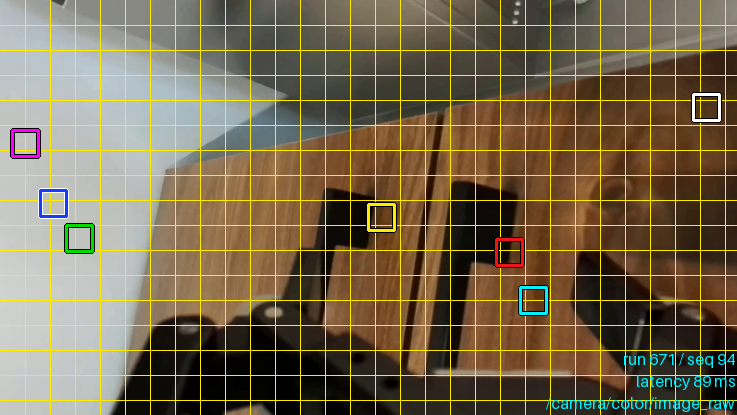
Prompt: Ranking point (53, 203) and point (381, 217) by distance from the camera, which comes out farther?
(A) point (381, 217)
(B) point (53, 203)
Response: B

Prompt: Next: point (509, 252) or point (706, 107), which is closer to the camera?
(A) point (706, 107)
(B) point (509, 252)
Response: A

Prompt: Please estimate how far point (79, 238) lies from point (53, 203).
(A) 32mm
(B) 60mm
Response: B

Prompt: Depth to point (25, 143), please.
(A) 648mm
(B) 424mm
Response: A

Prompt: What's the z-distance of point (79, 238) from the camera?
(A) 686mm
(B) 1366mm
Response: A

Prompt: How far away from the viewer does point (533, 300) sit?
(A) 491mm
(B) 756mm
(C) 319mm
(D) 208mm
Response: D

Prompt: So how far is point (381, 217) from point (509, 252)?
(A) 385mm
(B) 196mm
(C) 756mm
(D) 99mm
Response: D

